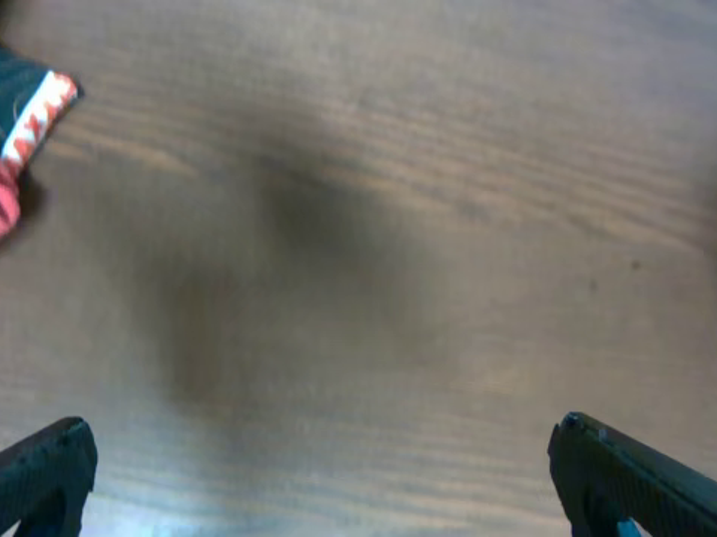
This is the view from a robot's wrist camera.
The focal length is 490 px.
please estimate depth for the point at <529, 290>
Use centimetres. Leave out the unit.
31.2
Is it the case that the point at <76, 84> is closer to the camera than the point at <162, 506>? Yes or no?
No.
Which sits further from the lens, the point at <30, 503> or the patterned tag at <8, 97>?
patterned tag at <8, 97>
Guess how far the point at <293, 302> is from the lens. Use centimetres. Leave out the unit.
27.1
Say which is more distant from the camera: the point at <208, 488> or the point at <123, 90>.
point at <123, 90>
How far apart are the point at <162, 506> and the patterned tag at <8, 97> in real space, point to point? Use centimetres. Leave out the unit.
22.4
